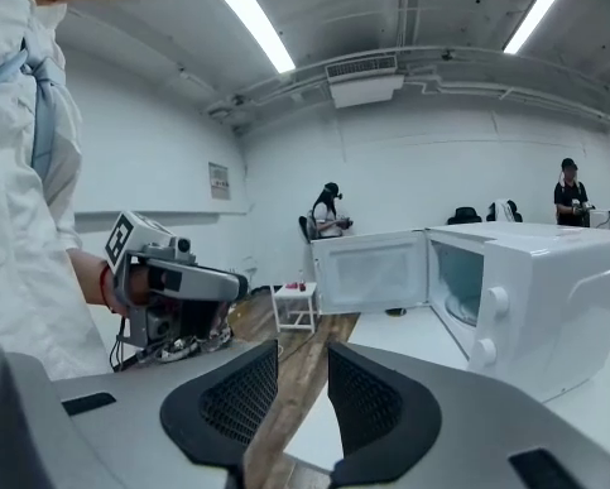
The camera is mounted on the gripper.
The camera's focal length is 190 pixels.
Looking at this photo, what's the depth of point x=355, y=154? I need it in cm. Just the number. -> 268.4
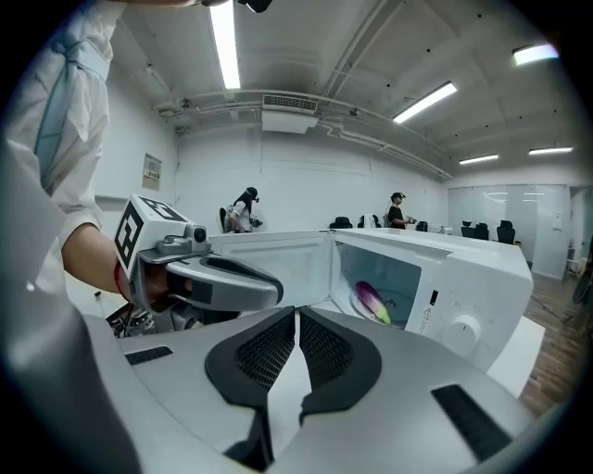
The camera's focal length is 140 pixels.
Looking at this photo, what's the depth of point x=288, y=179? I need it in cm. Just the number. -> 262.3
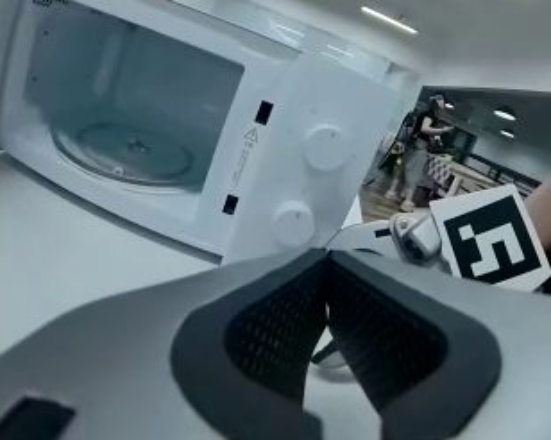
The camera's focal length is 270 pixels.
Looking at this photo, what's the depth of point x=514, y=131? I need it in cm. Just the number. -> 368.8
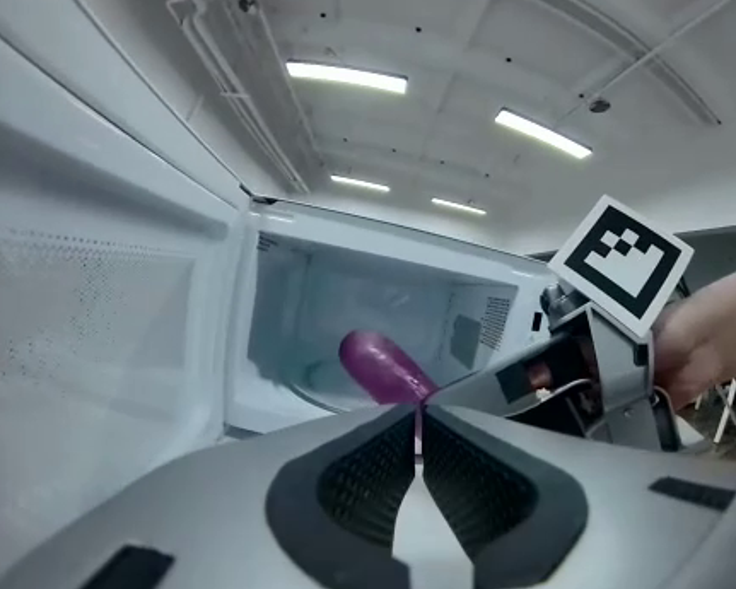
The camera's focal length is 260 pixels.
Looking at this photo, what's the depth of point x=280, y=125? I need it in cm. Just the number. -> 358.7
